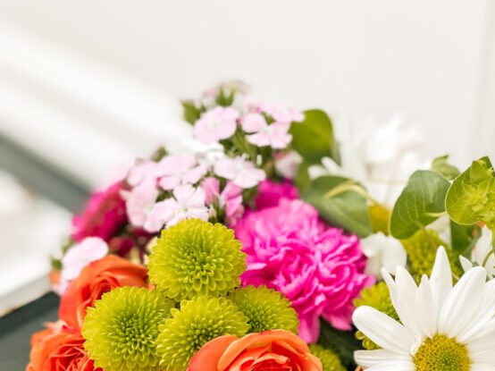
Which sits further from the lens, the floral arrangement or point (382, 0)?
point (382, 0)
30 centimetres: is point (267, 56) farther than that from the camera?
yes
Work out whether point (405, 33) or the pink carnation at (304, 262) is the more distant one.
point (405, 33)
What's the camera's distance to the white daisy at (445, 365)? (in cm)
roughly 39 centimetres
